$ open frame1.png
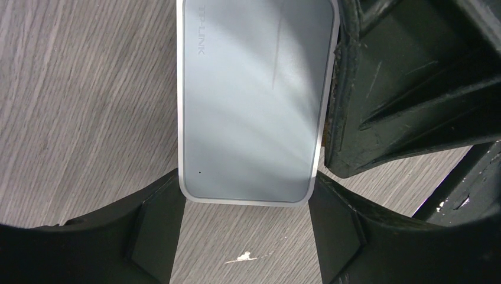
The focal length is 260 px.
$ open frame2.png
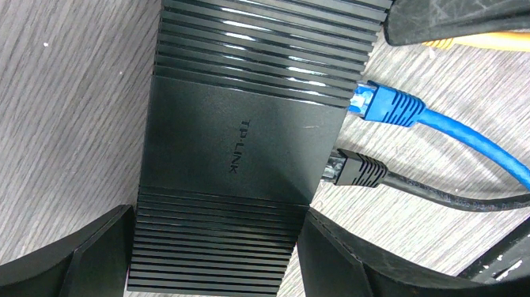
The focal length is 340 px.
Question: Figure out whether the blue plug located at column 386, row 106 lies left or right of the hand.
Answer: Right

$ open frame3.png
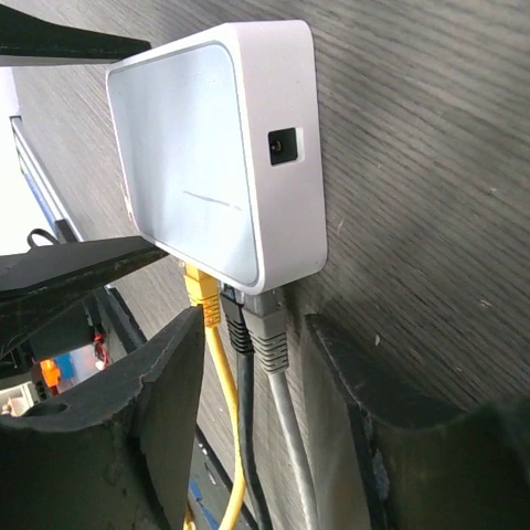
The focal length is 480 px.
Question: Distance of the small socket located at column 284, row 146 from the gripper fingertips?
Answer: 5.7 centimetres

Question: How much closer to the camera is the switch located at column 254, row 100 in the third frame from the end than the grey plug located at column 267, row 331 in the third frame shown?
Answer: 3.4 centimetres

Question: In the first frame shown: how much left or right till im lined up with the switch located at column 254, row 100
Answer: Right by 0.5 centimetres

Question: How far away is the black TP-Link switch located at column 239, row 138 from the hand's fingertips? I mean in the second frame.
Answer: 4.8 centimetres

